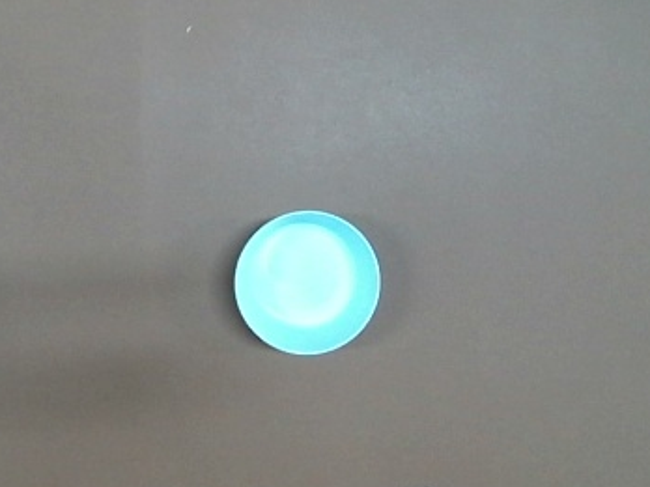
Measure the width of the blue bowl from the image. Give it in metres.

I'd say 0.122 m.

